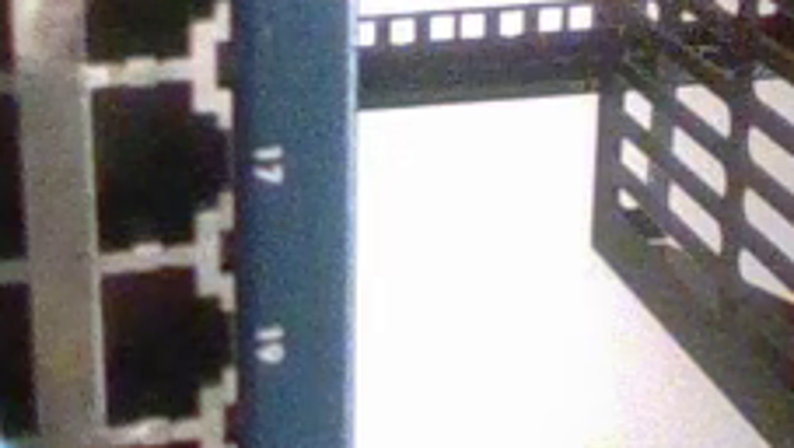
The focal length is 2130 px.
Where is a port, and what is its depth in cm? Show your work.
Pixel: (166, 155)
Edges: (157, 85), (167, 242)
Span in pixels = √((167 - 157)² + (242 - 85)²) = 157 px
True span ≈ 1.2 cm
Distance from the camera = focal length × true span / span in pixels = 2130 × 1.2 / 157 = 16.3 cm
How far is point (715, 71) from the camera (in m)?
0.53
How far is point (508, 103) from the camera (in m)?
0.95
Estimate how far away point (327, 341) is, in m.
0.16
